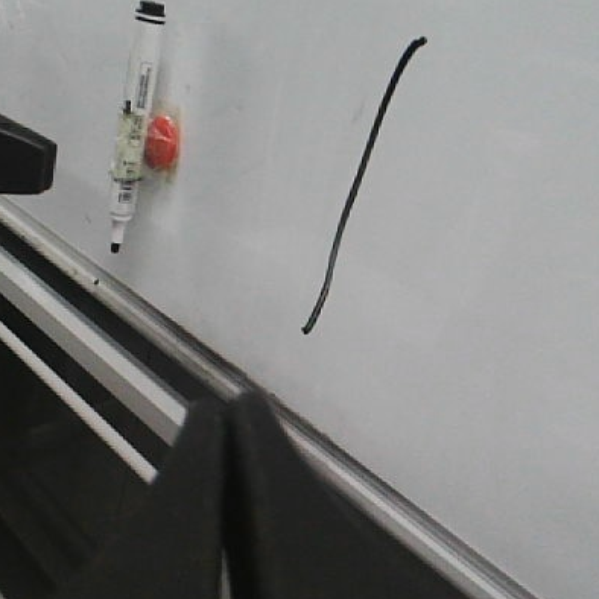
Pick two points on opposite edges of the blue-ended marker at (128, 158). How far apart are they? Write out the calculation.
True span ≈ 13.7 cm
Edge pixels: (113, 253), (153, 2)
Apparent span = sqrt((153 - 113)^2 + (253 - 2)^2) = 254 px
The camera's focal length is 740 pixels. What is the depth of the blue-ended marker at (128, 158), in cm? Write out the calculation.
Depth = focal length * true span / apparent span = 740 * 13.7 / 254 = 39.9 cm
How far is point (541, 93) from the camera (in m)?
0.256
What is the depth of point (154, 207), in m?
0.419
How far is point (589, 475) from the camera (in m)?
0.265
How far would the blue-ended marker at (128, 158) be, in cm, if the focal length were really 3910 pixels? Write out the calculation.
Depth = focal length * true span / apparent span = 3910 * 13.7 / 254 = 210.9 cm
